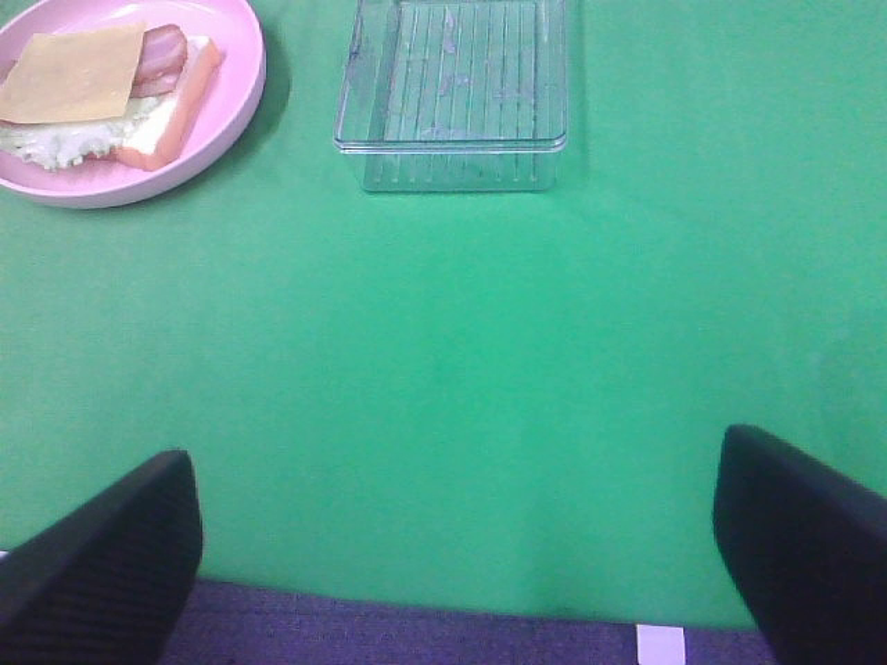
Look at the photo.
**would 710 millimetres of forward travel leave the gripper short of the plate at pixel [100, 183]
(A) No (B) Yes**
(A)

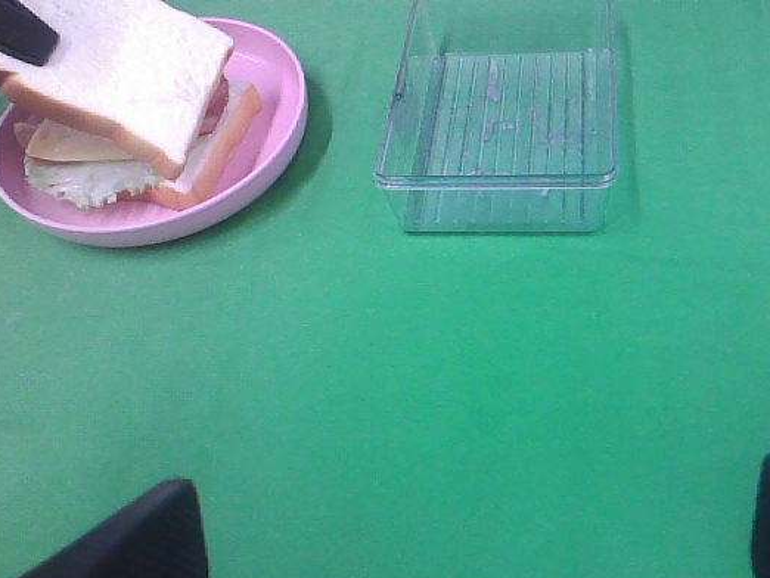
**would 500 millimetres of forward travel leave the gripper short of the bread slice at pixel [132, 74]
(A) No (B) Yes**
(A)

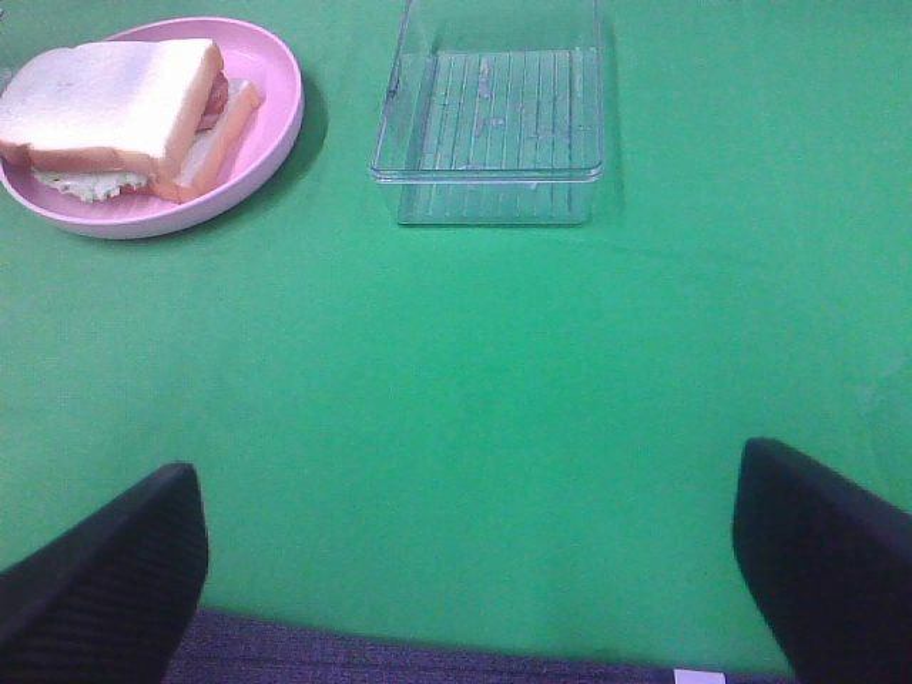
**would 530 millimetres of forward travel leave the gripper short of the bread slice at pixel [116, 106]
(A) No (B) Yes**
(A)

